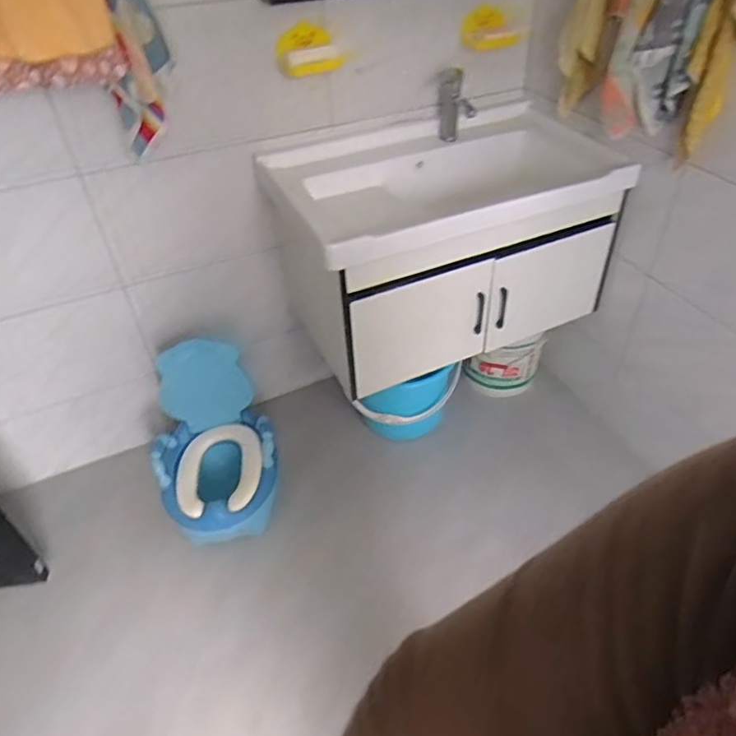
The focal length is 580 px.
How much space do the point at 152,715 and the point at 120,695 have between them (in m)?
0.088

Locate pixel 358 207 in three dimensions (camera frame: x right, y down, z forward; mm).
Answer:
(-24, -413, 1461)

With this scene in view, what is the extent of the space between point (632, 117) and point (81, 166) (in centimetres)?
125.5

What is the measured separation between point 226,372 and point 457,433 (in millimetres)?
734

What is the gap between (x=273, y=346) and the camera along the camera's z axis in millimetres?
1807

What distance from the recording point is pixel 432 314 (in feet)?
4.425

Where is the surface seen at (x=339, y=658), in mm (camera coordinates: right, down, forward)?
(-72, 746, 1525)

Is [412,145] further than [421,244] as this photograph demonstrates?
Yes

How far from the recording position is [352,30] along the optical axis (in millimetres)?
1347

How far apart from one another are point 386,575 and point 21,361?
1.133 metres

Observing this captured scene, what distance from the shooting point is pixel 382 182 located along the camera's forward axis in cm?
161.3

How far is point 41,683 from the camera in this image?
1349mm

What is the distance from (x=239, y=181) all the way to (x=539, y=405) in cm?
110.3

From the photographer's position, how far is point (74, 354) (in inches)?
62.43

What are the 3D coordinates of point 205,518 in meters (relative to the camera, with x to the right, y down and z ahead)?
(-0.405, 0.376, 1.483)

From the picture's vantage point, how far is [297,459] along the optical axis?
70.61 inches

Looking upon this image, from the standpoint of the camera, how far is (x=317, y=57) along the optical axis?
129.7cm

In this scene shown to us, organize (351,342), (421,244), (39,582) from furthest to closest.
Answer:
(39,582), (351,342), (421,244)

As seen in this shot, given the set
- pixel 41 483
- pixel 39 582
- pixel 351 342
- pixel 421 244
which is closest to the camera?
pixel 421 244

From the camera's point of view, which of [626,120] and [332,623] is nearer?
[626,120]

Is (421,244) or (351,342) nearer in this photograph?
(421,244)

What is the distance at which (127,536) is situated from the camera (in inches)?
63.49

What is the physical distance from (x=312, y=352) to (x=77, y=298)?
675 mm
